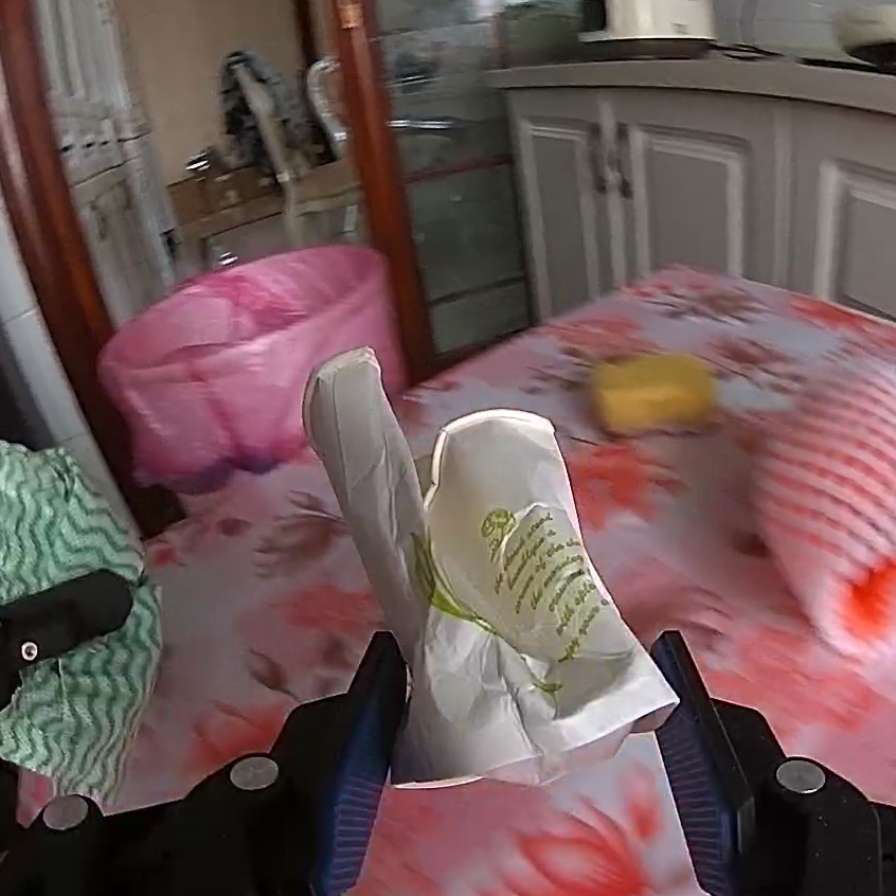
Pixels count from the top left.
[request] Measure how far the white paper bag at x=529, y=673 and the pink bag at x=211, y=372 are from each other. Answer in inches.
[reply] around 13.8in
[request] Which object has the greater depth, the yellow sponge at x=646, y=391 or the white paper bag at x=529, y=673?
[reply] the yellow sponge
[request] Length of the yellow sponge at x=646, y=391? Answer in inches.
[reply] around 2.7in
